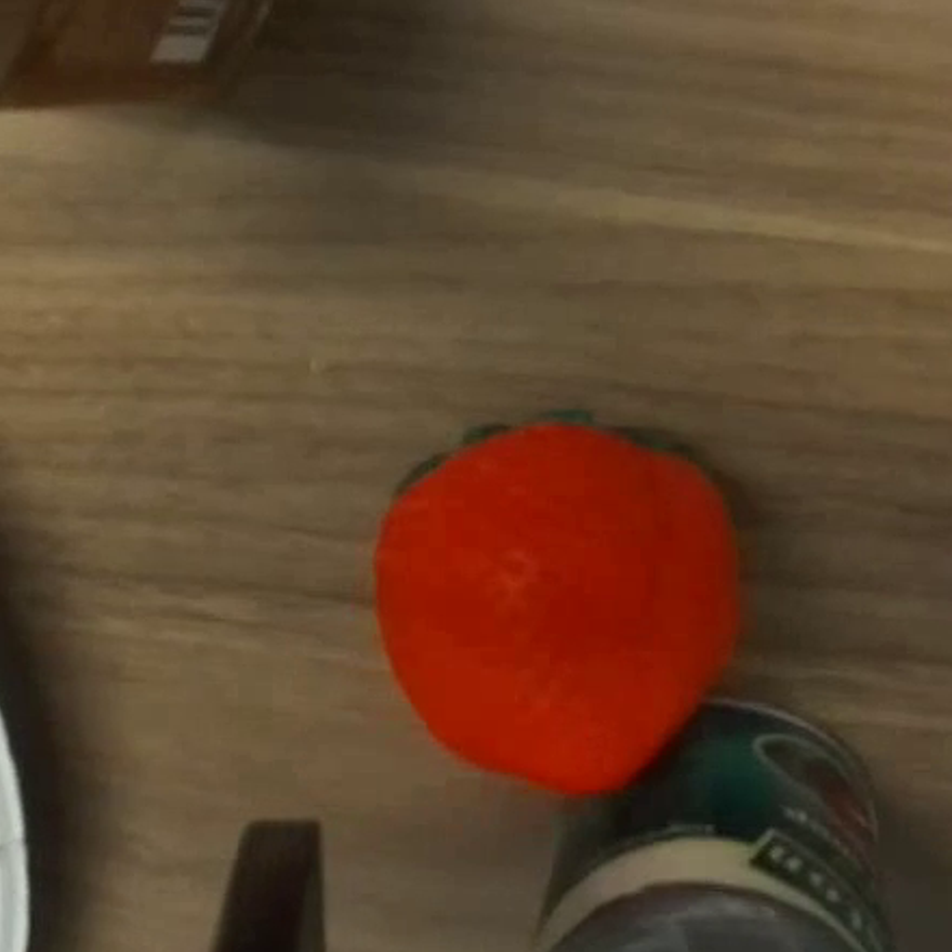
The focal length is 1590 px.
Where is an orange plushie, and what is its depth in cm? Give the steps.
Location: (557, 539)
Endpoints: (378, 547), (729, 656)
Apparent size = sqrt((729 - 378)^2 + (656 - 547)^2) = 368 px
Actual size ≈ 4.4 cm
Distance from the camera = focal length * actual size / apparent size = 1590 * 4.4 / 368 = 19.0 cm
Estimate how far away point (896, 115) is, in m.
0.195
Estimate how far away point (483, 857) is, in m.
0.241
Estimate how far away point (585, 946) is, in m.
0.173
